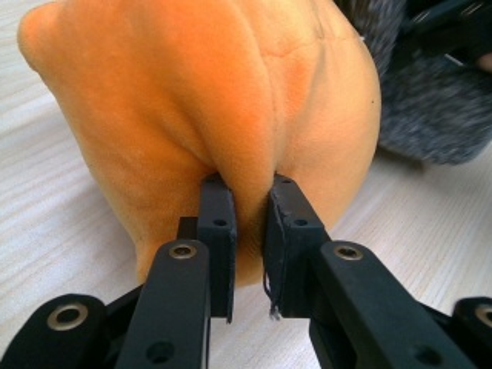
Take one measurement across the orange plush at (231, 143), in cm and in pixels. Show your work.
Real size ≈ 10.1 cm
Edges: (79, 143), (374, 143)
Size in the image = 374 - 79 = 295 px
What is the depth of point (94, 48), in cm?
9.0
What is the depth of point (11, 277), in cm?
13.3
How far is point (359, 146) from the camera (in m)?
0.114
